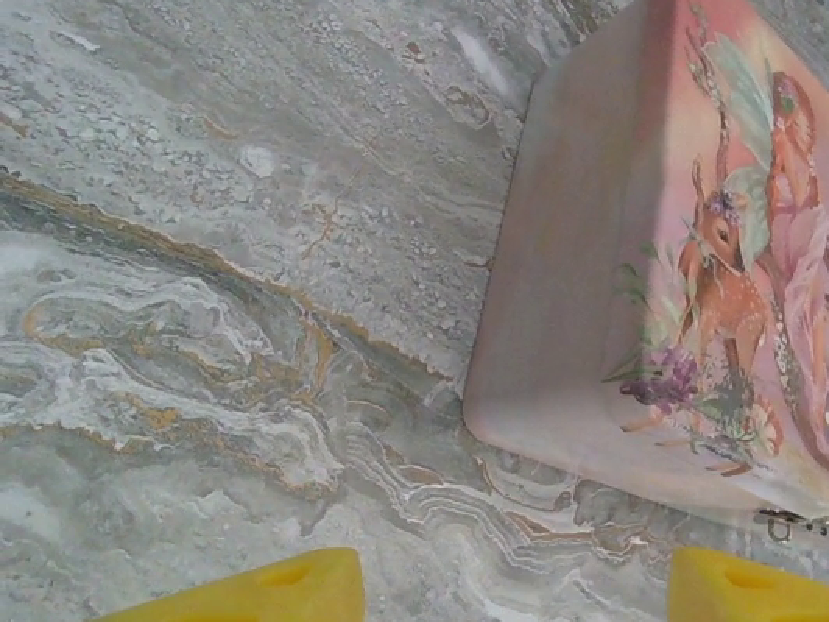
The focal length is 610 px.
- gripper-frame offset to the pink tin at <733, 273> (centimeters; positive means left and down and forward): [-6.9, -1.1, +11.1]
